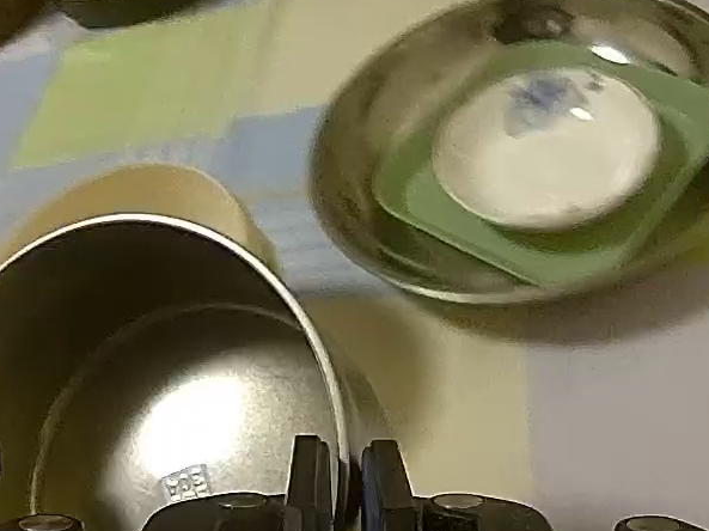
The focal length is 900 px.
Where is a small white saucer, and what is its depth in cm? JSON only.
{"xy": [548, 150], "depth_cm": 42.5}
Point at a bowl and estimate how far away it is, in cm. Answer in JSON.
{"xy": [153, 377], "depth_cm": 20.7}
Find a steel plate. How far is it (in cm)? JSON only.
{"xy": [692, 46], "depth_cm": 40.6}
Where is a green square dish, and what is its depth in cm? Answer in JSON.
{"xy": [685, 138], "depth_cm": 39.4}
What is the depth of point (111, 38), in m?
0.680
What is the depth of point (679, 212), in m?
0.358
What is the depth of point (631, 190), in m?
0.373
